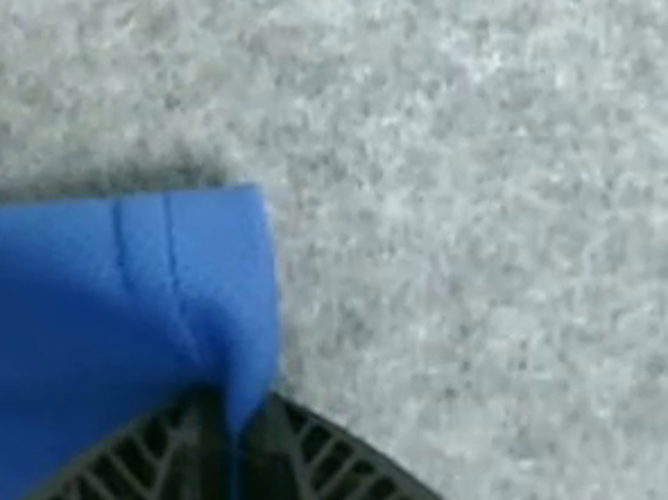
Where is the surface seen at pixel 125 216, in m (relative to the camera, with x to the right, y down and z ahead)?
(-0.026, -0.004, 0.129)

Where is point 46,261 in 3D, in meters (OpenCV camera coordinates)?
(-0.036, 0.001, 0.128)

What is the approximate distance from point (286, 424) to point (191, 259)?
0.080 feet

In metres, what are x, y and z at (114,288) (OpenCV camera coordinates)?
(-0.027, 0.005, 0.129)

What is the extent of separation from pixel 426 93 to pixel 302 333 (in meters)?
0.04

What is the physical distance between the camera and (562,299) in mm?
143

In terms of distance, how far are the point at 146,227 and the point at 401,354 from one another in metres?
0.04

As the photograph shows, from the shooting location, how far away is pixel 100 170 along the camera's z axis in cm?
14.6

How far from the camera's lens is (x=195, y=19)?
0.496ft

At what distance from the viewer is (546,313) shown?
0.469 ft

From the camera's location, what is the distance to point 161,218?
130 mm

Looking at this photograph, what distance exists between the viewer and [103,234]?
12.8cm

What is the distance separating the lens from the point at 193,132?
14.7 centimetres

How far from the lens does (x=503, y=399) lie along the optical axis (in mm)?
140

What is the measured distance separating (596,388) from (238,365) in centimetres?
5.1

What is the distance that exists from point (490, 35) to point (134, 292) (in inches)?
2.55

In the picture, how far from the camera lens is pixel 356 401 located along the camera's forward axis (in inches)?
5.51
